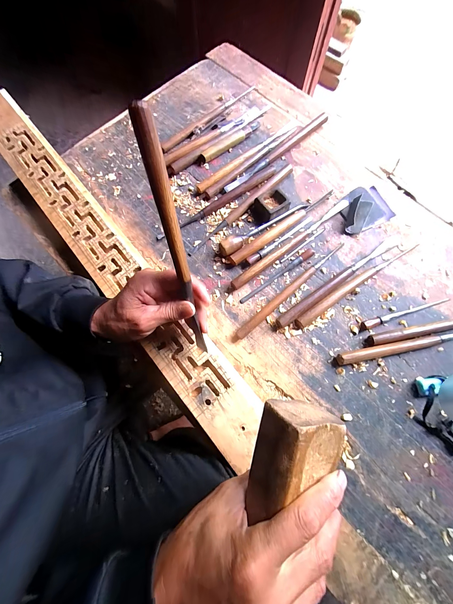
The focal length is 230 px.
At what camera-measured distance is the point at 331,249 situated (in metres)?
0.405

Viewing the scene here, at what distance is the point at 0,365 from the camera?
0.237 meters

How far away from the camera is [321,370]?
0.349 metres

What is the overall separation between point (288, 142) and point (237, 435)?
52.8 cm

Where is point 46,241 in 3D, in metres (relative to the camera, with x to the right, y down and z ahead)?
(-0.332, -0.111, 0.425)

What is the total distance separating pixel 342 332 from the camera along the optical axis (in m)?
0.365

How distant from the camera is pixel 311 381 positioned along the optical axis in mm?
344

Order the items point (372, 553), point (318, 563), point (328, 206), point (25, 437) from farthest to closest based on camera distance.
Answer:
point (328, 206) > point (372, 553) > point (25, 437) > point (318, 563)

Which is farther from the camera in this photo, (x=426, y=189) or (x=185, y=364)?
(x=426, y=189)

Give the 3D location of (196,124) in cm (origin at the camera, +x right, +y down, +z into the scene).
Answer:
(-6.2, -36.7, 47.7)

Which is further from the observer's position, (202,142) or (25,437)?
(202,142)

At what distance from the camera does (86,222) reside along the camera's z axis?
1.298 feet

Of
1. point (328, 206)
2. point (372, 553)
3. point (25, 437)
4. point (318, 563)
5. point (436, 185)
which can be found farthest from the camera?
point (436, 185)

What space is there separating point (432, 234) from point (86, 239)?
0.595 meters

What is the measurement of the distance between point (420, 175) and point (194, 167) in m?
1.565

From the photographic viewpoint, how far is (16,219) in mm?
1053

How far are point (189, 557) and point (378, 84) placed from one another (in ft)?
6.539

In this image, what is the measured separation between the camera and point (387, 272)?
1.277ft

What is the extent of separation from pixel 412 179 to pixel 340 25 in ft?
2.913

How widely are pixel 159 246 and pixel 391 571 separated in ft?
1.815

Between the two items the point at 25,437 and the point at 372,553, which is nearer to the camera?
the point at 25,437

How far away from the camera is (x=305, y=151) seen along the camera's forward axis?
18.18 inches

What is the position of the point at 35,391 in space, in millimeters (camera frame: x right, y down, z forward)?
(-219, 103, 266)
